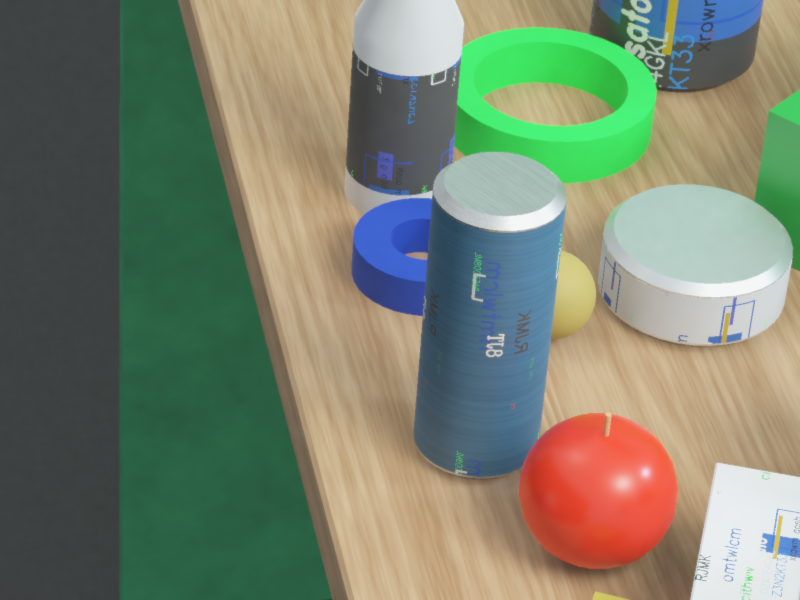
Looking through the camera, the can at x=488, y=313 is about 4 feet away.
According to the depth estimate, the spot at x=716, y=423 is 4 feet from the camera.
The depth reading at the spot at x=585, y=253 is 4 feet.
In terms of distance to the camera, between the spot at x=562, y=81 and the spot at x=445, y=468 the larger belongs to the spot at x=562, y=81.
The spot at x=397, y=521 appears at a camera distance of 4 feet.
